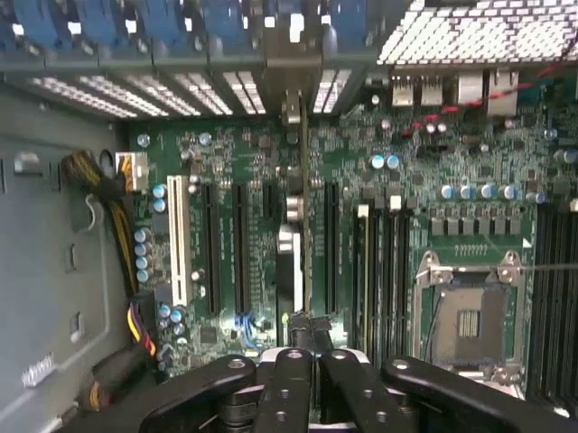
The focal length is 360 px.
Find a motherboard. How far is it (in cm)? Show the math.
Position in the image: (402, 214)
Endpoints: (136, 245), (535, 232)
Apparent size = √((535 − 136)² + (245 − 232)²) = 399 px
Physical size ≈ 27.0 cm
Depth = focal length × physical size / apparent size = 360 × 27.0 / 399 = 24.4 cm
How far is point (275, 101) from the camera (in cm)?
19.2
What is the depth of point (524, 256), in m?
0.24
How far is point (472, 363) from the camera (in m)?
0.25
